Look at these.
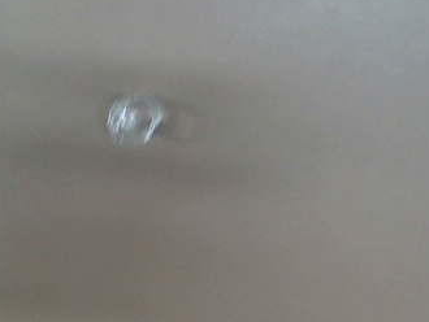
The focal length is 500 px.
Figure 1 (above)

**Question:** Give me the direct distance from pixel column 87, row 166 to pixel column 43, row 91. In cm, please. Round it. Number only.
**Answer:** 10

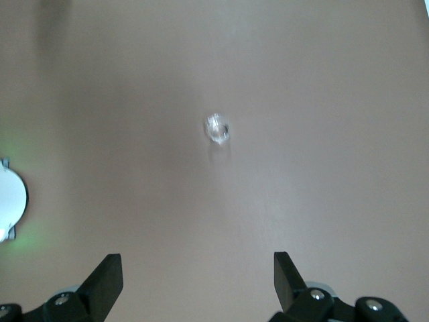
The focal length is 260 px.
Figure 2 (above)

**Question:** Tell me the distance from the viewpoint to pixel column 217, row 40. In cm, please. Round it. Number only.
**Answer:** 59

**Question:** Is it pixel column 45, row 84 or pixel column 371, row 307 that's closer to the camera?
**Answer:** pixel column 371, row 307

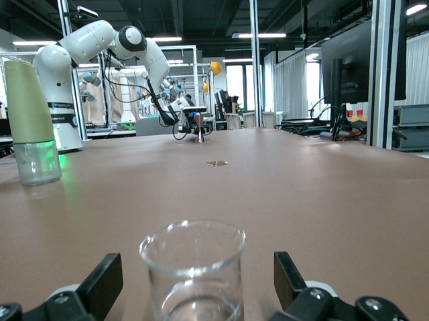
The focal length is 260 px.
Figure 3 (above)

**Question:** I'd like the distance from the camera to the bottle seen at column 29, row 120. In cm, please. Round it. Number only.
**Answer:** 49

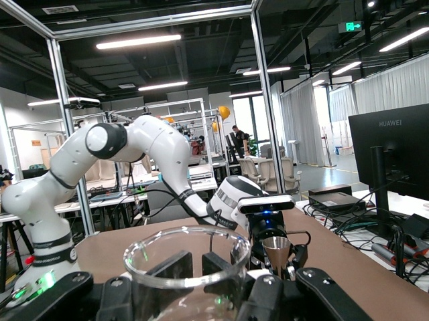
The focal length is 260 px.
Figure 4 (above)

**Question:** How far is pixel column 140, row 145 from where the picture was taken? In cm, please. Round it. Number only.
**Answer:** 71

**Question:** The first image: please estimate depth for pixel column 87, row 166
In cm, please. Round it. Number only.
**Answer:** 62

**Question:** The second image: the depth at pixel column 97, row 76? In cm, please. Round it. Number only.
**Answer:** 61

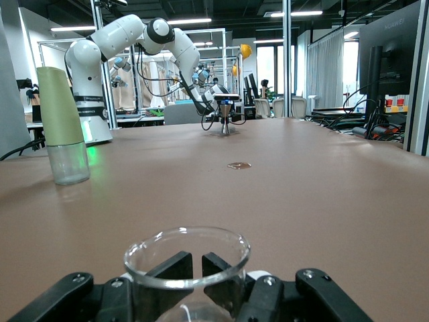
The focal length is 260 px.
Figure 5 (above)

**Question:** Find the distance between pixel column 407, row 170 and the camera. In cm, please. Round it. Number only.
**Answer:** 49

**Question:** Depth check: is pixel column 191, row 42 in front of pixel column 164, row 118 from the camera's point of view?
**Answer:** yes

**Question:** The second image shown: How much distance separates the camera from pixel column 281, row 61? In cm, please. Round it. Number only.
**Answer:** 58

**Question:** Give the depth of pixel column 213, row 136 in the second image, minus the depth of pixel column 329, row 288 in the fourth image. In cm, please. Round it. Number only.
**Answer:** 47

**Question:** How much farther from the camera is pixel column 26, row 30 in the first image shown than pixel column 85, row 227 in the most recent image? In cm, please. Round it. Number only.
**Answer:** 24

